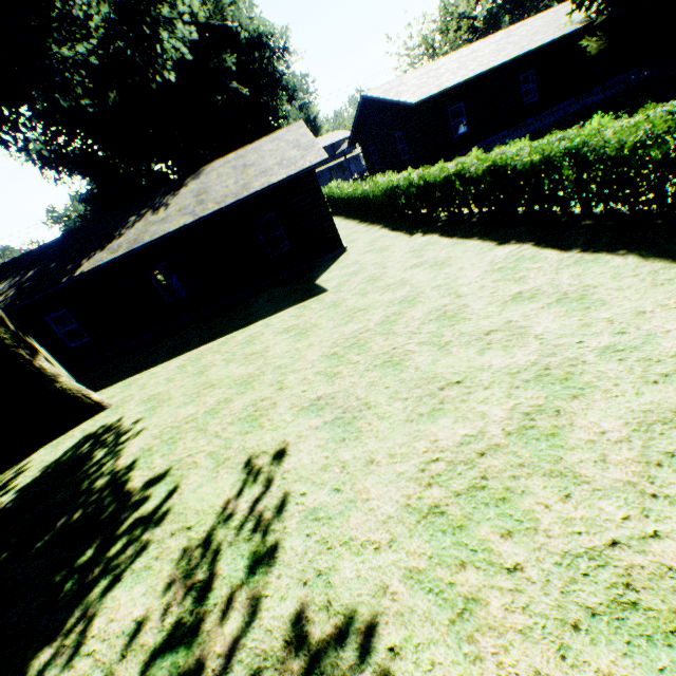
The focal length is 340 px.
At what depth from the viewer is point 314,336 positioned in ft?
26.5

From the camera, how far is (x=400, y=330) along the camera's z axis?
6.61m

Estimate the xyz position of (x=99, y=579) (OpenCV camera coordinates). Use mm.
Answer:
(-2948, 2987, 4184)

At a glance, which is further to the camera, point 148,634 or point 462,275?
point 462,275

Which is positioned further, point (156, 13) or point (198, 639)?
point (156, 13)

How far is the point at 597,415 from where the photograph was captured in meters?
3.41

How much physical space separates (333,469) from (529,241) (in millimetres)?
6937

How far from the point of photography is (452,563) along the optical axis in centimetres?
279

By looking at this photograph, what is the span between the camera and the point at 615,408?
3398 millimetres

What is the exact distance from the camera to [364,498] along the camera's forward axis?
3.66 m

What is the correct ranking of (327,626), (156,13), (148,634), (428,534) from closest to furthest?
(327,626) → (428,534) → (148,634) → (156,13)

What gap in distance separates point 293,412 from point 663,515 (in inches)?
176

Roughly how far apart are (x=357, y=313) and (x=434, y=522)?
5.61 m

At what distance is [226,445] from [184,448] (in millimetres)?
1029

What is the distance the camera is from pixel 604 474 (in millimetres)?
2908

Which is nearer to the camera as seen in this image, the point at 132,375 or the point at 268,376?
the point at 268,376

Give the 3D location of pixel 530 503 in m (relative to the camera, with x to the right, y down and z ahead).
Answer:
(1.68, 1.44, 2.95)

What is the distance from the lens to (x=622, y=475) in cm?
285

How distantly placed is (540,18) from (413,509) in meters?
33.6

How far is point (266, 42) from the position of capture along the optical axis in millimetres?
26547

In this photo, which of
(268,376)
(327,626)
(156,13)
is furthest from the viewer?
(156,13)

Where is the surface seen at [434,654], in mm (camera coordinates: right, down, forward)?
(673, 2203, 2354)

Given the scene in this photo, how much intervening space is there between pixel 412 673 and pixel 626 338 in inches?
165
